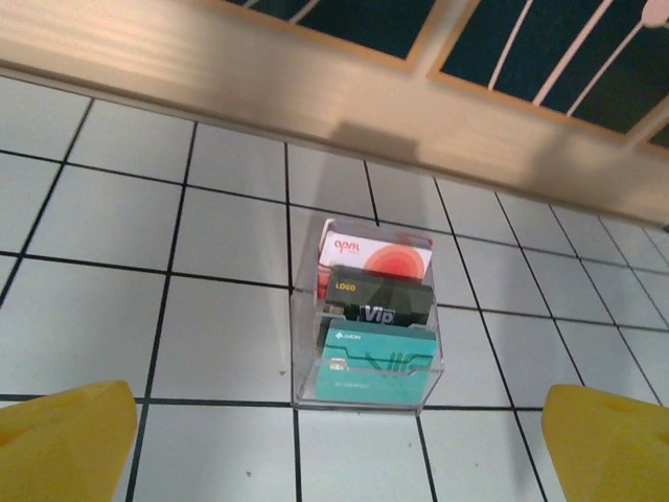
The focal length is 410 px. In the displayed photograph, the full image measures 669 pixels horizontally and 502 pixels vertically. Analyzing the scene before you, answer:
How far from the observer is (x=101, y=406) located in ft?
0.27

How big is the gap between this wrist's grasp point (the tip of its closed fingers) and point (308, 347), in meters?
0.20

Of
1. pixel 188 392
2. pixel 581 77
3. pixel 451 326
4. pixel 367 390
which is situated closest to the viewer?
pixel 188 392

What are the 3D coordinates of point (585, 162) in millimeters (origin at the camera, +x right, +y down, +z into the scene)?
(372, -133, 602)

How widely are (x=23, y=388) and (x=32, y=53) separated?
0.34m

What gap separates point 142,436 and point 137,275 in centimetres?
11.9

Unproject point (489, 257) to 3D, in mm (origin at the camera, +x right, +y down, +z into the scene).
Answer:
(183, 5, 480)

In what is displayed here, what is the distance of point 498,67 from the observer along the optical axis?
1.552 ft

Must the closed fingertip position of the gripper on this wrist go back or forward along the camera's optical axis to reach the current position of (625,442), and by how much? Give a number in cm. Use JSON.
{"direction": "back", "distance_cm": 2.4}

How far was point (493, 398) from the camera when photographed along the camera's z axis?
0.36 metres

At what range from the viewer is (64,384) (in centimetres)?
25.4

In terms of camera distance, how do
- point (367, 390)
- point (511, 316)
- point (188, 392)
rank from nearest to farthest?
point (188, 392)
point (367, 390)
point (511, 316)

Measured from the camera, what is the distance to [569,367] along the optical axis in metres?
0.42

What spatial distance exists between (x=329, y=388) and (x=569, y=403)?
221 mm

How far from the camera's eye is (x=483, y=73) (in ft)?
1.56

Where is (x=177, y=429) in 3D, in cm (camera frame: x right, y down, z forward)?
(-9.9, 11.2, 26.0)

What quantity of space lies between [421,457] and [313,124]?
38.0cm

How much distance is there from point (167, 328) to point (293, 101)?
30.2cm

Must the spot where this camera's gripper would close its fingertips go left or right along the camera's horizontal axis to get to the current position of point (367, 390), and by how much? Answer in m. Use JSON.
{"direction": "right", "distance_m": 0.024}

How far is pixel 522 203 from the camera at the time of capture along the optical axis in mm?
581

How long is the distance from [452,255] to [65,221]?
0.37 metres

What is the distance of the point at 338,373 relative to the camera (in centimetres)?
28.7

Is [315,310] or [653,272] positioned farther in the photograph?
[653,272]

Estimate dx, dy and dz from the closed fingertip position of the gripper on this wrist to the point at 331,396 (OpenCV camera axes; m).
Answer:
(-0.002, 0.069, 0.202)

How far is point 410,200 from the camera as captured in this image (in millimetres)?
493

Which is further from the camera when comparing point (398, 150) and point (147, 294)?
point (398, 150)
